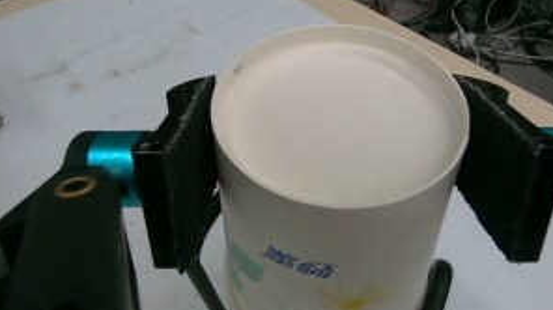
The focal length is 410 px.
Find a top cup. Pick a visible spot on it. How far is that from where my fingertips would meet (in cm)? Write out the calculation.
Where the fingertips would meet: pixel (332, 152), depth ≈ 11.2 cm
Top cup: pixel (339, 185), depth ≈ 8.0 cm
Forward = object depth − fingertip depth = 8.0 − 11.2 = -3.2 cm
Right of the fingertips ≈ -0.1 cm
Down from the fingertips ≈ 0.5 cm
Total distance = √(forward² + right² + down²) = √((-3.2)² + (-0.1)² + 0.5²) = 3.2 cm
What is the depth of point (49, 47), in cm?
43.4
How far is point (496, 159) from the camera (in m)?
0.09
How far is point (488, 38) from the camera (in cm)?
155.6
